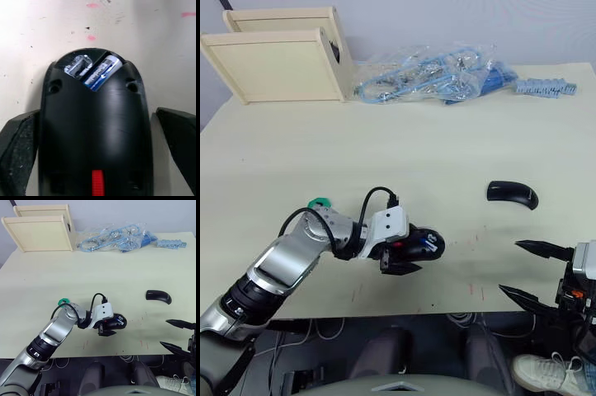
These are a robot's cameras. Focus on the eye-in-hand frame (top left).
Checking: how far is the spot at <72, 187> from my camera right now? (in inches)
2.7 in
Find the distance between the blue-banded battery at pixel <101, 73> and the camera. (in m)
0.096 m
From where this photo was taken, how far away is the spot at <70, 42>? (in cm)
12.6 cm
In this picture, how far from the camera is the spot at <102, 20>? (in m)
0.136 m
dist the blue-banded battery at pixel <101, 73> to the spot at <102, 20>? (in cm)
6.5 cm
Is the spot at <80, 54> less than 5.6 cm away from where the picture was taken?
no
